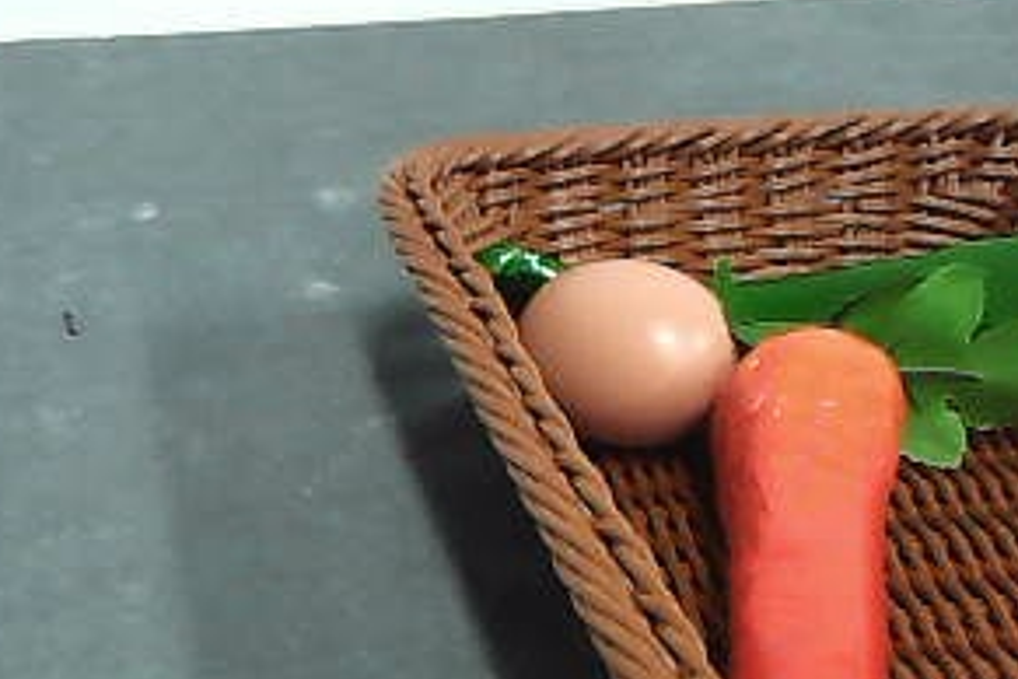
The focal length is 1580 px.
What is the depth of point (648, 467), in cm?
37.6
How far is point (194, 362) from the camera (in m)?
0.451
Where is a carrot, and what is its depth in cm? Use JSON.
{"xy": [809, 421], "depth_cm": 32.0}
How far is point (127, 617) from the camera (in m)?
0.350
